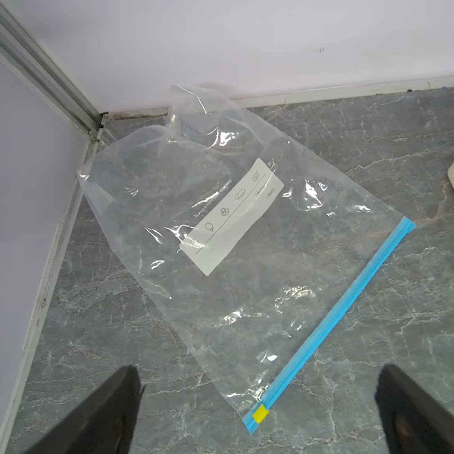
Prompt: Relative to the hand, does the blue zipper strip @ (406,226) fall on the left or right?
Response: right

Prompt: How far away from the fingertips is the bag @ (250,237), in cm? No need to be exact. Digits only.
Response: 23

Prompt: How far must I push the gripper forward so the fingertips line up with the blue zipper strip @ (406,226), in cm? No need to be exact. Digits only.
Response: 20

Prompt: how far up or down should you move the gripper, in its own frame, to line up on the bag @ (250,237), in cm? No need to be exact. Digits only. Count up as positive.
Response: -6

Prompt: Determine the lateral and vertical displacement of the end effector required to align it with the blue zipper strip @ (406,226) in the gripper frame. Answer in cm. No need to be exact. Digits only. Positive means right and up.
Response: (17, -4)

